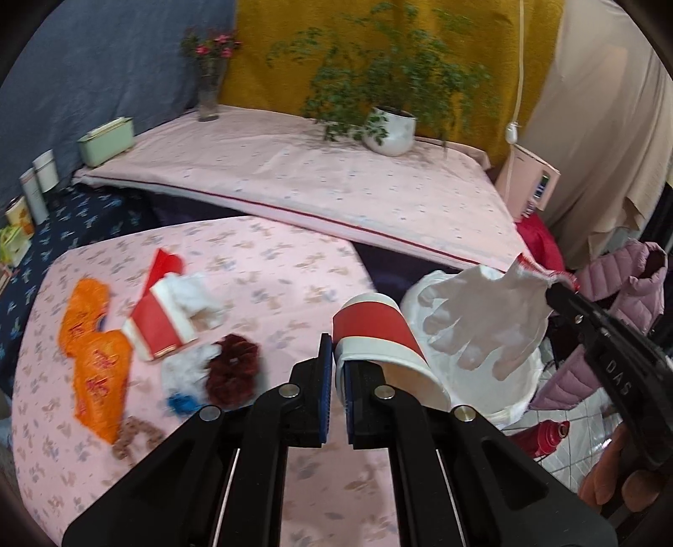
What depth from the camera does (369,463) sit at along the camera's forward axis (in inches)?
8.44

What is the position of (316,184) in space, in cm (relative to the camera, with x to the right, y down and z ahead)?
(-4.4, -18.4, 51.2)

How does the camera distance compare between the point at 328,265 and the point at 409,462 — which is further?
the point at 328,265

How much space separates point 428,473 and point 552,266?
38.38 inches

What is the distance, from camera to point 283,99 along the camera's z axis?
2.972 feet

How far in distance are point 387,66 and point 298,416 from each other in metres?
0.73

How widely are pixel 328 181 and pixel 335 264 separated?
0.22 meters

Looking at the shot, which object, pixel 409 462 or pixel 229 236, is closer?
pixel 409 462

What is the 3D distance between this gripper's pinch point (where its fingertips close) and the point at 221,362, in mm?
172

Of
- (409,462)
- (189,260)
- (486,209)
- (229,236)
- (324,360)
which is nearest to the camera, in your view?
(409,462)

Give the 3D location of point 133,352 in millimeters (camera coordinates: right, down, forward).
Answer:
(-261, 101, 244)

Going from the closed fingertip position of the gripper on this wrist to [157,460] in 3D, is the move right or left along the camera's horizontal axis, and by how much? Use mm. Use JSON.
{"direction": "left", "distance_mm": 48}

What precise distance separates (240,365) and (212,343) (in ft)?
0.22

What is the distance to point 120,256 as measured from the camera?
1.134 ft

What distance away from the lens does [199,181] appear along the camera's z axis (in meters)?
0.46

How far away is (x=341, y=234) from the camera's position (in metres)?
0.45

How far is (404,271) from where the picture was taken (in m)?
0.49

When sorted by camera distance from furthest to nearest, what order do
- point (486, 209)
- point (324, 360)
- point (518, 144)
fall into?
point (518, 144), point (486, 209), point (324, 360)

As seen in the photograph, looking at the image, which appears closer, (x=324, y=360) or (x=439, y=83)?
(x=324, y=360)

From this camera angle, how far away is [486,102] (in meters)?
0.53

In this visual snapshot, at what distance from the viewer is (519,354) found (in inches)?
6.62

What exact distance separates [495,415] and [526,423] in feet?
3.83

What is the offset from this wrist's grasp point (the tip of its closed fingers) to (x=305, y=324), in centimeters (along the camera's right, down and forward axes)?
(-4.0, 3.1, 19.4)

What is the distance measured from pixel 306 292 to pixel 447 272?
0.880 ft

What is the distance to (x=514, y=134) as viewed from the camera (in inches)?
20.38

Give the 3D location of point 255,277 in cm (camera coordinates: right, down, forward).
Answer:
(-12.0, 0.7, 36.5)

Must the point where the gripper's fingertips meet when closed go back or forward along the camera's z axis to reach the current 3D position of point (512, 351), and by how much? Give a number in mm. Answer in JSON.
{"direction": "forward", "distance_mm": 41}
